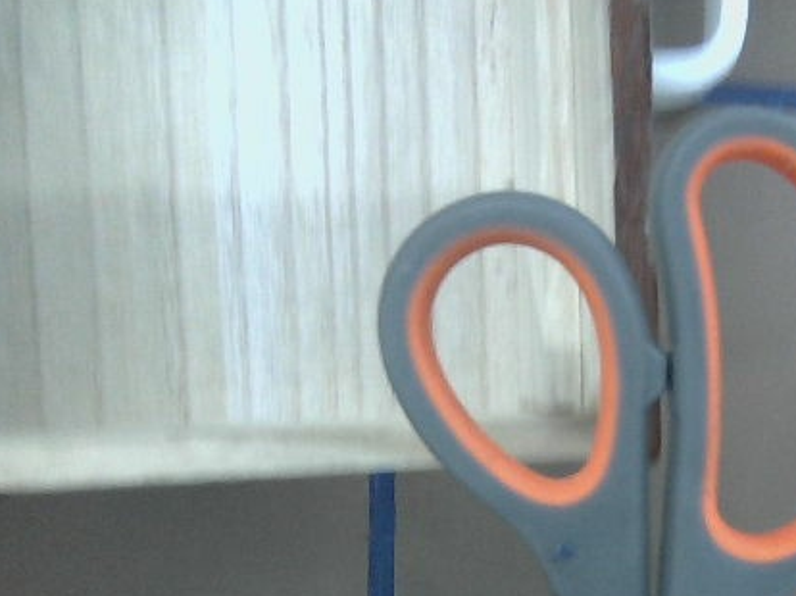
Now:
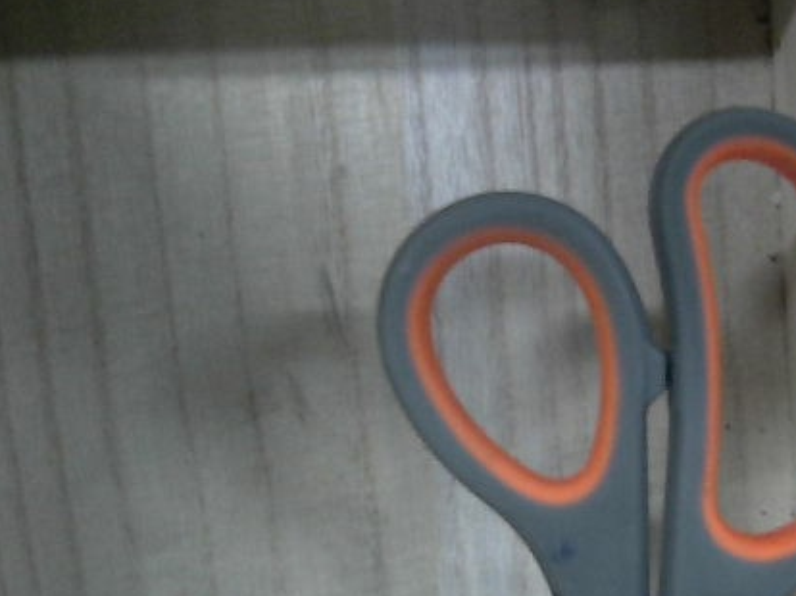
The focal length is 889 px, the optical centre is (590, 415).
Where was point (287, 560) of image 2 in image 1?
out of view
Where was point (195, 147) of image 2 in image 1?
out of view
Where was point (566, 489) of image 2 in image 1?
moved
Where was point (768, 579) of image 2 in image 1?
moved
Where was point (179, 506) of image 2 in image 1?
out of view
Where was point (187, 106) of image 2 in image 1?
out of view
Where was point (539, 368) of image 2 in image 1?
out of view
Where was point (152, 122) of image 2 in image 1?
out of view
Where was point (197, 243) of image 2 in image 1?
out of view
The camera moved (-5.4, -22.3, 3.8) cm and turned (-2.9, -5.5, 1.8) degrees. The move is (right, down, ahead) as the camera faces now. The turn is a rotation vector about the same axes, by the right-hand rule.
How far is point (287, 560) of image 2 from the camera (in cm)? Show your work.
Same point in image 1: out of view, so can't triangulate
Depth by eye: about 17.9 cm
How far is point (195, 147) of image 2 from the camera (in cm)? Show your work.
Same point in image 1: out of view, so can't triangulate
Depth by eye: about 16.9 cm
